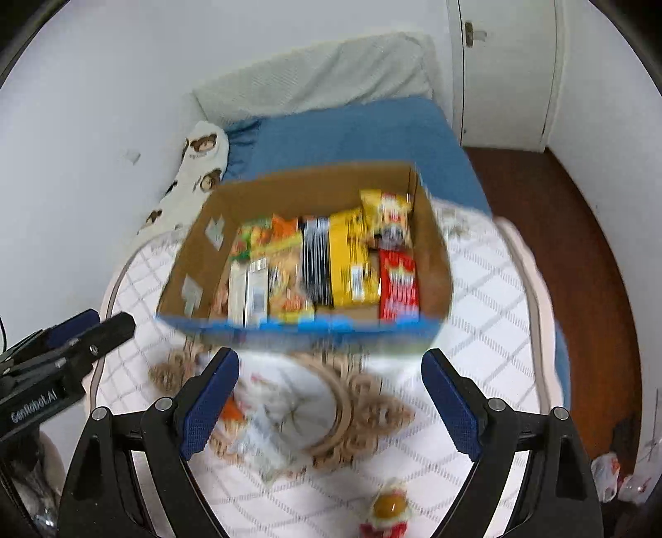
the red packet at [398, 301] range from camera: 30.6 cm.
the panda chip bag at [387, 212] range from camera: 32.7 cm.
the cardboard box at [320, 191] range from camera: 36.2 cm.
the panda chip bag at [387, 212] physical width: 5.9 cm.
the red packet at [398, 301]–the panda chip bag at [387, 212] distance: 11.9 cm.
